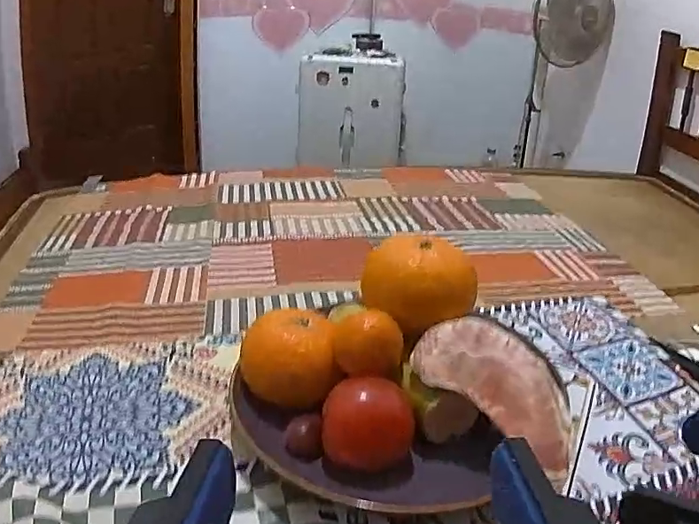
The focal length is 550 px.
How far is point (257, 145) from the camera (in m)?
2.14
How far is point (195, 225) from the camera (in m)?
1.04
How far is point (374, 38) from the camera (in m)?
1.80
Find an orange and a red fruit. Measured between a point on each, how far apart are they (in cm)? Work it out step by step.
Orange: pixel (287, 350), depth ≈ 28.9 cm
Red fruit: pixel (366, 418), depth ≈ 25.3 cm
Gap in the image plane ≈ 5.1 cm
Depth gap = 28.9 - 25.3 = 3.6 cm
Total distance = √(gap in the image plane² + depth gap²) = √(5.1² + 3.6²) = 6.2 cm
